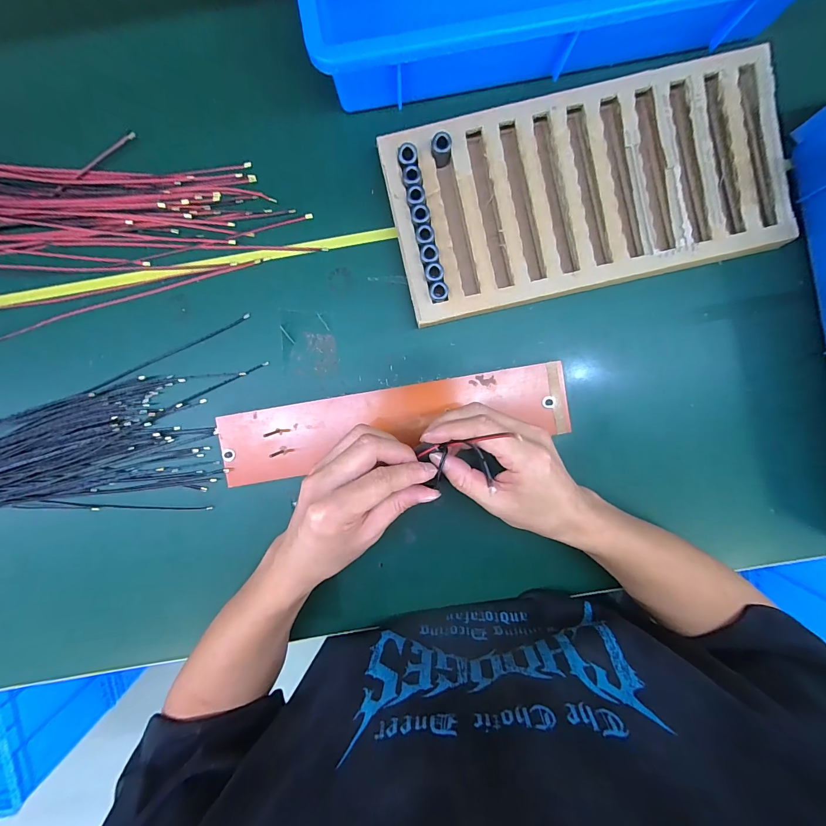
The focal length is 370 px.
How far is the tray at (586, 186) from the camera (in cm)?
35.4
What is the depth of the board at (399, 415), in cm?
37.0
